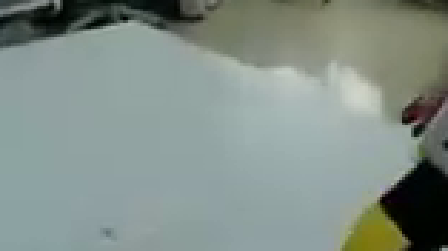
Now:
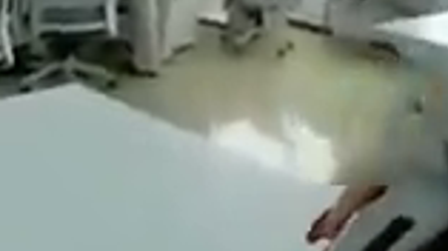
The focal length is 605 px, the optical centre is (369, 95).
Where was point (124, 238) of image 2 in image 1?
[188, 165]
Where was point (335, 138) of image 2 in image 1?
[380, 83]
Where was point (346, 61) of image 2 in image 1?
[392, 7]
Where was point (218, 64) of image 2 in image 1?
[262, 9]
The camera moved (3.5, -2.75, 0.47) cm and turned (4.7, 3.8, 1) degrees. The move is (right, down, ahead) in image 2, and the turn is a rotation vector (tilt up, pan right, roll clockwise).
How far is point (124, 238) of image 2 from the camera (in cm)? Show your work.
Same point in image 1: (188, 165)
Lens distortion: too large to triangulate
Depth ≈ 69.2 cm
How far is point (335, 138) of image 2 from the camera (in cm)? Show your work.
Same point in image 1: (380, 83)
Lens distortion: small
Without the rotation = (380, 83) rotated by (-4.7, -3.8, -1) degrees = (340, 133)
Disparity in x = 340 - 335 = 5 px, too small to triangulate
Depth ≈ 318.4 cm
